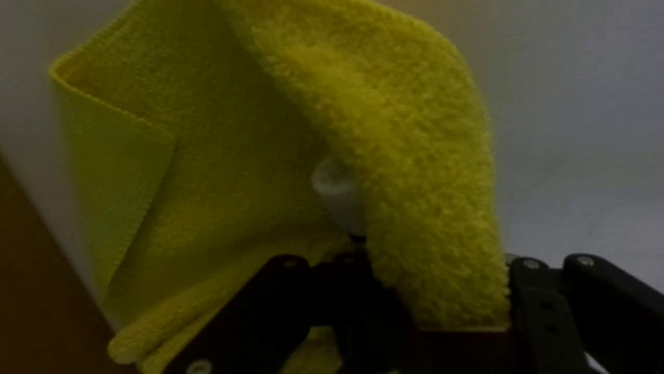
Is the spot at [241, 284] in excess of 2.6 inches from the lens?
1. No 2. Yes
2

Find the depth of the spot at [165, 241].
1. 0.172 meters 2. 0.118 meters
1

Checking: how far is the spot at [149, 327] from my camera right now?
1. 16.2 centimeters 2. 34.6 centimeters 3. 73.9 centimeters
1

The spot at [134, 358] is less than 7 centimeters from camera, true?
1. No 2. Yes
1

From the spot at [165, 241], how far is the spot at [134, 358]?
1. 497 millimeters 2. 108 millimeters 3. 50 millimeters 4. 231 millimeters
3

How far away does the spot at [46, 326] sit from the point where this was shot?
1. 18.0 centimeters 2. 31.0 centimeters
1

